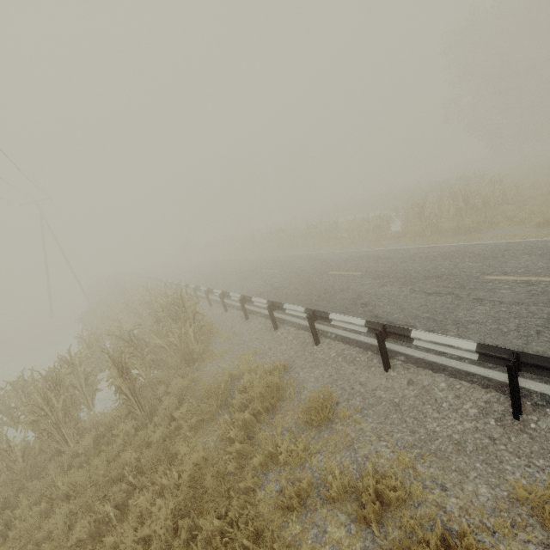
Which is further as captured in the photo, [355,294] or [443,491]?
[355,294]

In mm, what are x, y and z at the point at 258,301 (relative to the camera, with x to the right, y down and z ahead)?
(-584, 914, 9586)

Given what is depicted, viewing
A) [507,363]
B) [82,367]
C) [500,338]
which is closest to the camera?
[507,363]

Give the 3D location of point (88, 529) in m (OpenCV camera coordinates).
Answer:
(-2.77, 3.80, 4.10)

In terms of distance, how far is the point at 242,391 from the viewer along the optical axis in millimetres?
6148

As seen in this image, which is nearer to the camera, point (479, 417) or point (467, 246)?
point (479, 417)

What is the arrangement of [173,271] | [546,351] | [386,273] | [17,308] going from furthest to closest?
[17,308], [173,271], [386,273], [546,351]

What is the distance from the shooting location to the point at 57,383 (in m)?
6.69

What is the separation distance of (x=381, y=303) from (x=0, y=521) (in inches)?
353

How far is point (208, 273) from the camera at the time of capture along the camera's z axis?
22.8 meters

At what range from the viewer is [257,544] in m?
3.37

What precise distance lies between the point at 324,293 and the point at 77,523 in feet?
26.6

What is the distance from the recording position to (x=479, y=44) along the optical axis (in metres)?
28.9

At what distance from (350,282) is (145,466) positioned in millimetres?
7987

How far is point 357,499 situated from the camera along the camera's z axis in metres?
3.41

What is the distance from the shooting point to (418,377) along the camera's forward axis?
500 centimetres

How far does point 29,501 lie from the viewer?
5.23m

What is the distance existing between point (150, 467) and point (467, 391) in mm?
5454

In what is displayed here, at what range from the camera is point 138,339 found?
28.5 ft

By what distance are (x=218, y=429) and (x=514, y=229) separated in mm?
12960

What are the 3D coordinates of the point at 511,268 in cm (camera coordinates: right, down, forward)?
(629, -17, 730)

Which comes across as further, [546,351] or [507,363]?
[546,351]
